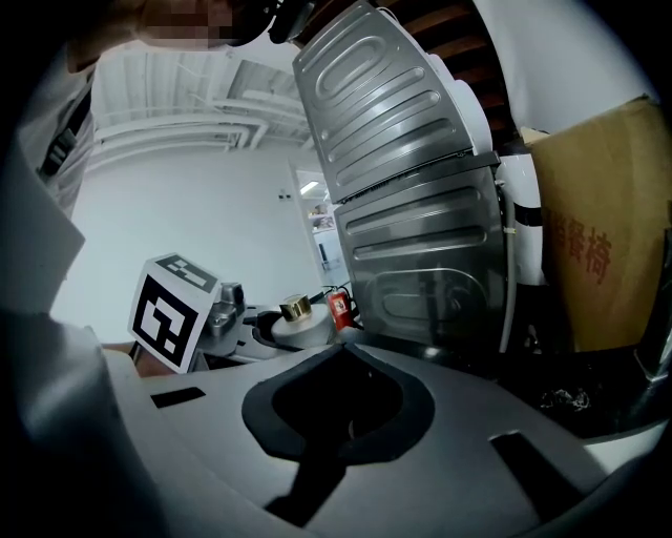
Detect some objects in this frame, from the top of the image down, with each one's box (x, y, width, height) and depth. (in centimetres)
silver metal panel: [335, 162, 171, 185], 39.8 cm
red fire extinguisher: [327, 291, 28, 40], 94.5 cm
white cylinder: [271, 305, 64, 44], 13.6 cm

